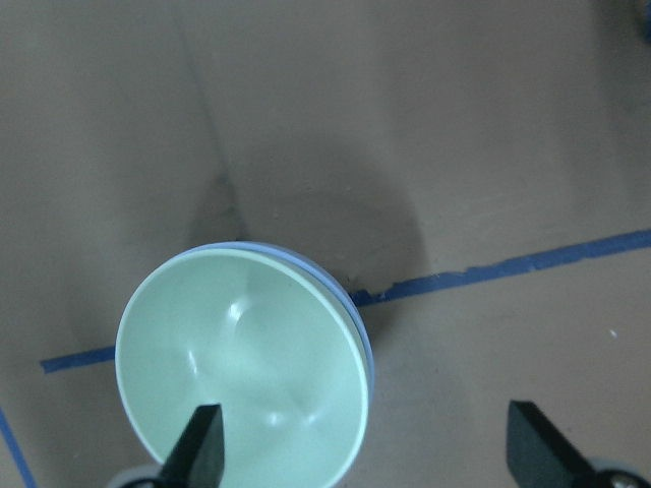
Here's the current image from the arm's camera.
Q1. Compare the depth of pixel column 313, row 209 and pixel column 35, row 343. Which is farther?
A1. Pixel column 35, row 343.

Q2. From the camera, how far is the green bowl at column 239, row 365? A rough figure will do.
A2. 29 centimeters.

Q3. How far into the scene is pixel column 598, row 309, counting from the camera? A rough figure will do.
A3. 26 centimeters.

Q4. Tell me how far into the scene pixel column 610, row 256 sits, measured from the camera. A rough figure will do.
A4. 25 centimeters.

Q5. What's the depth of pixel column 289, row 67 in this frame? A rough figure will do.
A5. 25 centimeters.

